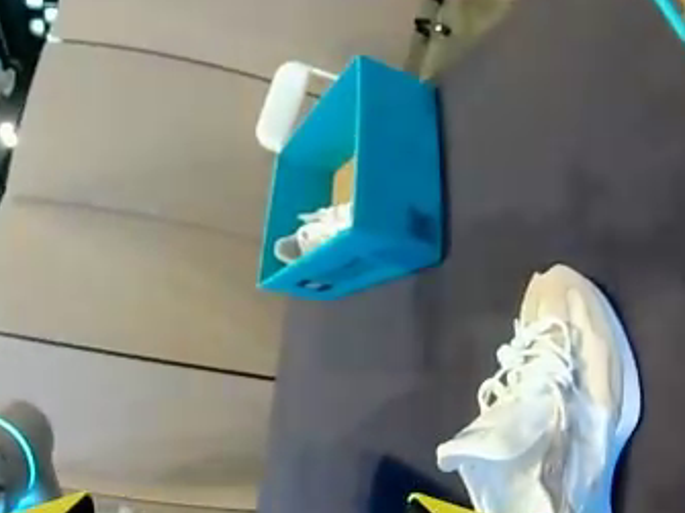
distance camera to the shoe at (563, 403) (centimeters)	25.5
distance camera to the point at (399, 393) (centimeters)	57.2
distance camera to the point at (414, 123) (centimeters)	61.3
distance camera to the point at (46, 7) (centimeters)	392.7
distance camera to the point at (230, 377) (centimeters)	167.9
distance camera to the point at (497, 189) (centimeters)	50.2
